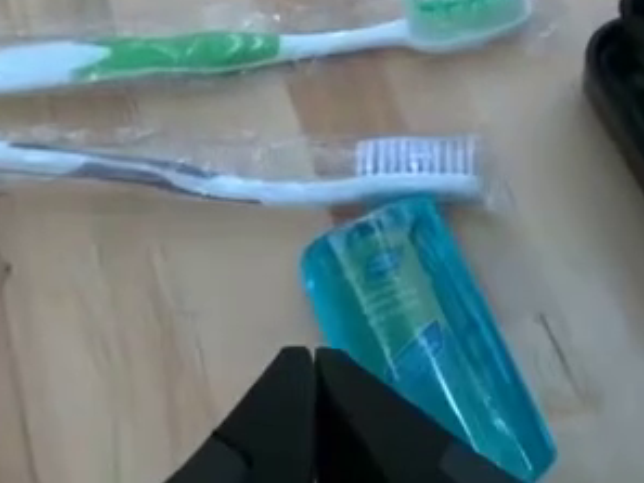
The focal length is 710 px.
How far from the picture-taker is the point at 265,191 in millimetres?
188

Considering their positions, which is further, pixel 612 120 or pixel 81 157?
pixel 81 157

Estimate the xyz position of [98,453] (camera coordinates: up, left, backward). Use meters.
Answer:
(-0.056, 0.059, -0.179)

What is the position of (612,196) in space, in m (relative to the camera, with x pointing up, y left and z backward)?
(0.011, -0.068, -0.175)

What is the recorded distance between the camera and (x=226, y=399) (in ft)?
0.583

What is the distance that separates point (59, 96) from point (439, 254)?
128 millimetres

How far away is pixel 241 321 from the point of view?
183 millimetres

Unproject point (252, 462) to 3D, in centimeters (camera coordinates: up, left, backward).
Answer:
(-2.2, 0.7, -6.8)

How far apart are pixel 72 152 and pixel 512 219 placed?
120 millimetres

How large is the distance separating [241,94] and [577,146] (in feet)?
0.295

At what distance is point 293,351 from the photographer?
4.07 inches

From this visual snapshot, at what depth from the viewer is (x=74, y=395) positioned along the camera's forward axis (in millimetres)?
185

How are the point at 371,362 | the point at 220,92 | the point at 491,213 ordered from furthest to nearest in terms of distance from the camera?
the point at 220,92 > the point at 491,213 > the point at 371,362

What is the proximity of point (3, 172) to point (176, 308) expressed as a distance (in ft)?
0.229

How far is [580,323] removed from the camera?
0.553 ft

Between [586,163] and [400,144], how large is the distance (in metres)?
0.045

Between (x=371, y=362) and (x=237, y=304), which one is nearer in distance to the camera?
(x=371, y=362)

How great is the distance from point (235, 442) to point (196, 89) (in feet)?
0.492

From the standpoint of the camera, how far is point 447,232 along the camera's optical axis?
0.543ft

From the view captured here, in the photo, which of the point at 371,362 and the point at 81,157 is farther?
the point at 81,157

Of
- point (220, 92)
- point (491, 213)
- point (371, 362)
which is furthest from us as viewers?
point (220, 92)

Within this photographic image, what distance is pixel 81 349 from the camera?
0.618 ft

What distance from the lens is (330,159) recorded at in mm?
190
